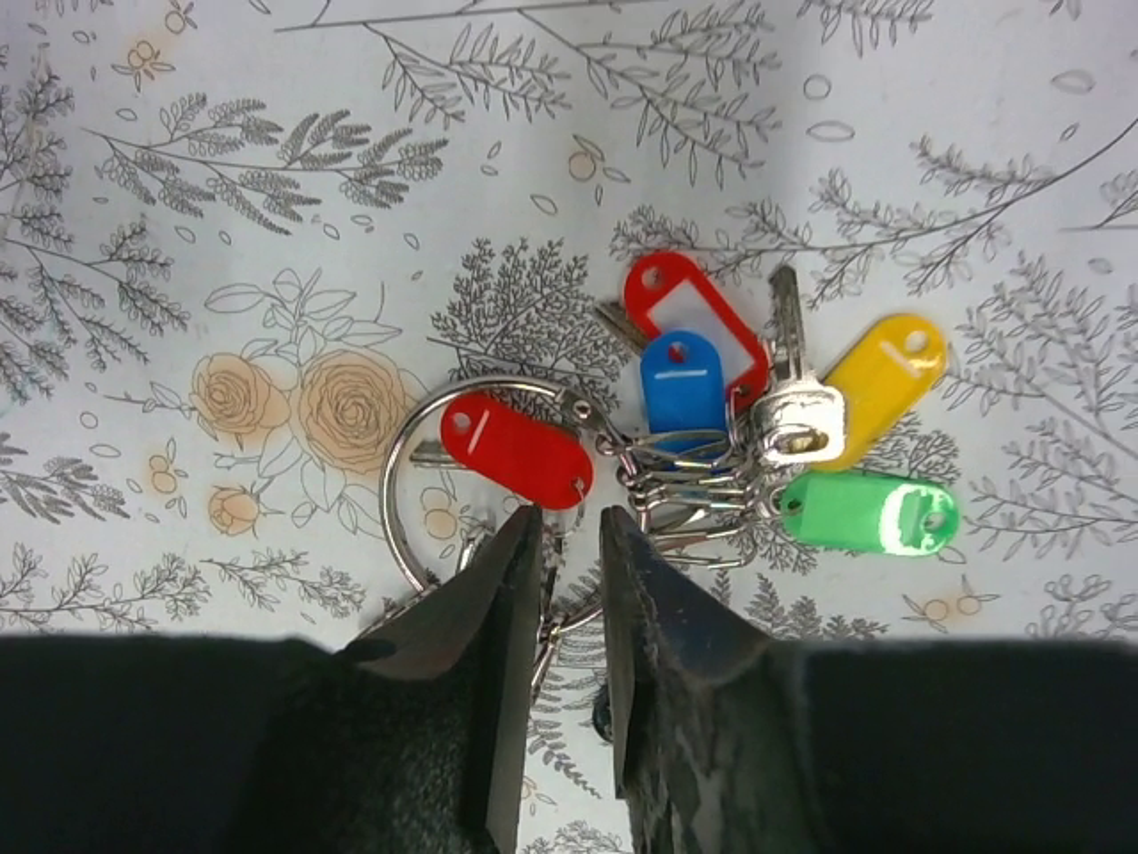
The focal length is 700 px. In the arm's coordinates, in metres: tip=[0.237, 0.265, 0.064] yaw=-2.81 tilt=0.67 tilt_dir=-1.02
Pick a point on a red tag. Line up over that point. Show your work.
Red tag: pixel (530, 458)
Going straight down, the gripper lands at: (606, 458)
Error right in the image ~ -0.022 m
Error up in the image ~ -0.001 m
Image right, in the arm's axes = (cos(yaw), sin(yaw)) = (cos(-2.81), sin(-2.81)) = (-0.946, -0.326)
Image up, in the arm's axes = (-sin(yaw), cos(yaw)) = (0.326, -0.946)
Move = error right * image right + error up * image up = -0.022 * (-0.946, -0.326) + (-0.001) * (0.326, -0.946) = (0.020, 0.008) m
Goal = tip + move = (0.237, 0.265) + (0.020, 0.008) = (0.257, 0.273) m
Length of the move = sqrt(0.020**2 + 0.008**2) = 0.022 m
Lined up before the move (within 0.02 m)? 0.022 >= 0.02, so no
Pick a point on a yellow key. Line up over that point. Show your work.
Yellow key: pixel (898, 360)
Going straight down, the gripper lands at: (606, 458)
Error right in the image ~ 0.078 m
Error up in the image ~ 0.029 m
Image right, in the arm's axes = (cos(yaw), sin(yaw)) = (cos(-2.81), sin(-2.81)) = (-0.946, -0.326)
Image up, in the arm's axes = (-sin(yaw), cos(yaw)) = (0.326, -0.946)
Move = error right * image right + error up * image up = 0.078 * (-0.946, -0.326) + 0.029 * (0.326, -0.946) = (-0.064, -0.053) m
Goal = tip + move = (0.237, 0.265) + (-0.064, -0.053) = (0.173, 0.212) m
Length of the move = sqrt((-0.064)**2 + (-0.053)**2) = 0.083 m
Lined up before the move (within 0.02 m)? 0.083 >= 0.02, so no
